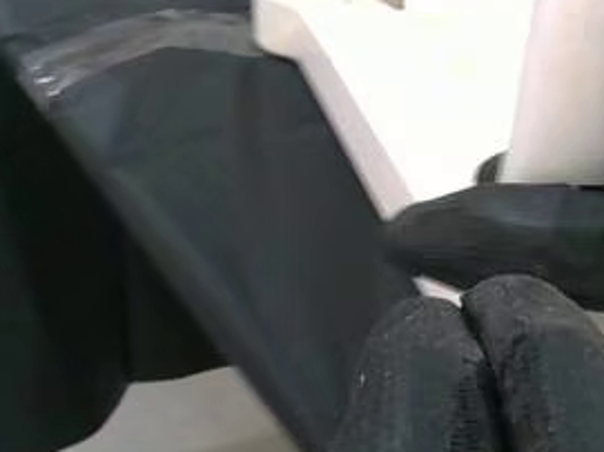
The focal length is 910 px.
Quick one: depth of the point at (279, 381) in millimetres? 298
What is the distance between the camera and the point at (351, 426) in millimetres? 71
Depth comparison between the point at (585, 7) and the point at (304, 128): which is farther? point at (304, 128)
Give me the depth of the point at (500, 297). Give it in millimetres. 87
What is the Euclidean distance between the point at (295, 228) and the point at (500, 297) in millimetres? 265
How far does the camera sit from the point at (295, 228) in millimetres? 351
